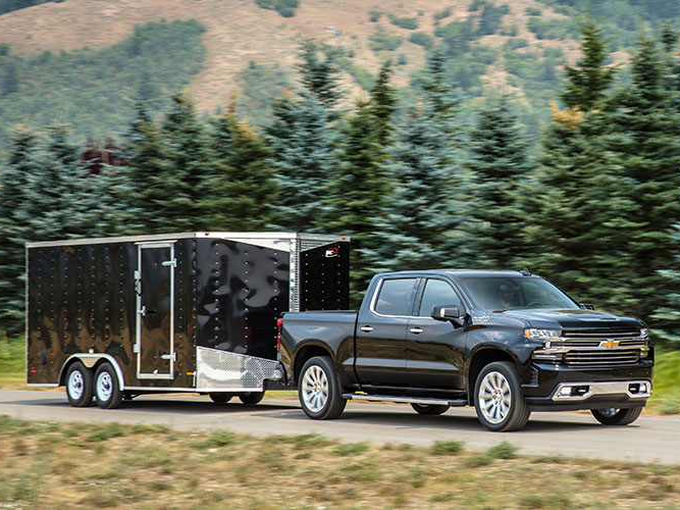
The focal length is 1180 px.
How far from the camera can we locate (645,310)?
23747mm

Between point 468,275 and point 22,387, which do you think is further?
point 22,387

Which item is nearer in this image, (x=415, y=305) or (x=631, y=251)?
(x=415, y=305)

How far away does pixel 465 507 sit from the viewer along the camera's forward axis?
923cm

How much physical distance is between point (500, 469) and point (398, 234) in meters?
15.6

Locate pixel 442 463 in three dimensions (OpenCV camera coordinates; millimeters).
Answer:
(995, 2015, 11432)

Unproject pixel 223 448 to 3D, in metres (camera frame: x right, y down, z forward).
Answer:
(-1.28, 2.13, 13.05)

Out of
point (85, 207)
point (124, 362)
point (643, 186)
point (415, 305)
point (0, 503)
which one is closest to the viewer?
point (0, 503)

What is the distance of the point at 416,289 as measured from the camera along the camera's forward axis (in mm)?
16088

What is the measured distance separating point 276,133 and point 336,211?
3314 mm

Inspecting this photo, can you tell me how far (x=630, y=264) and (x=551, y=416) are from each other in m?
7.21

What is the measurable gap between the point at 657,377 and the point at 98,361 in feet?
32.5

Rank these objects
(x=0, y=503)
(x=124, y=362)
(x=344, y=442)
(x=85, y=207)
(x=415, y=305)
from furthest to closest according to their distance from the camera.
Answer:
1. (x=85, y=207)
2. (x=124, y=362)
3. (x=415, y=305)
4. (x=344, y=442)
5. (x=0, y=503)

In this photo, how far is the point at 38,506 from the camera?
10.1m

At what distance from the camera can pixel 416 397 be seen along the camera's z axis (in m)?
15.7

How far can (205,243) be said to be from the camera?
730 inches

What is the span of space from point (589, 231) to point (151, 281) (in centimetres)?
966

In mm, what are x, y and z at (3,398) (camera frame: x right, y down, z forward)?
(-6584, 2803, 23194)

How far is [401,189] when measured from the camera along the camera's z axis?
26.2 metres

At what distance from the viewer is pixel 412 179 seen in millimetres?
26273

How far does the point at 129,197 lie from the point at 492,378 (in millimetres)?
20127

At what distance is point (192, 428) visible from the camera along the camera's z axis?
15230 mm

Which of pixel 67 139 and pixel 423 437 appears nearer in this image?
pixel 423 437
